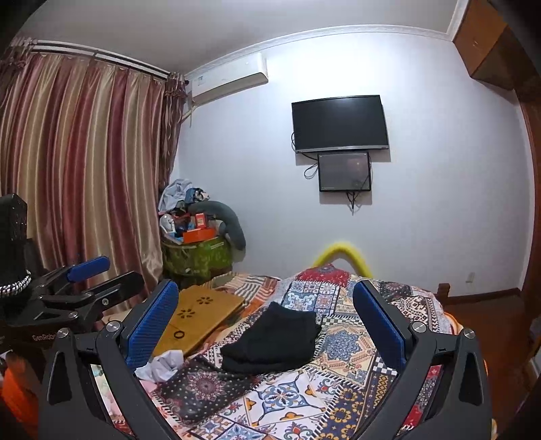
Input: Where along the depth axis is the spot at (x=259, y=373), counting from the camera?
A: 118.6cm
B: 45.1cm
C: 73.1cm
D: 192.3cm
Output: B
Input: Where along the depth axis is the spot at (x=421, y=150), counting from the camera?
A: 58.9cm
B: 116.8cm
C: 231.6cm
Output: B
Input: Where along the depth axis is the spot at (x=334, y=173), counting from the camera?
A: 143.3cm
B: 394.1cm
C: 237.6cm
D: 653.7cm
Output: A
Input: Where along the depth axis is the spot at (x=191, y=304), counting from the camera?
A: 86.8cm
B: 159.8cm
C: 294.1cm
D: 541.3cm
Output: A
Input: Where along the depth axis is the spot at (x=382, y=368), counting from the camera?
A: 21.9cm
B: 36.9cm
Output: B
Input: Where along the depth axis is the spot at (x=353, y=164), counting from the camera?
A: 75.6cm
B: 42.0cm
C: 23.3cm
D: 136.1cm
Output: D
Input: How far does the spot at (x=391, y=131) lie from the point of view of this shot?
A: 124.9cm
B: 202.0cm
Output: A
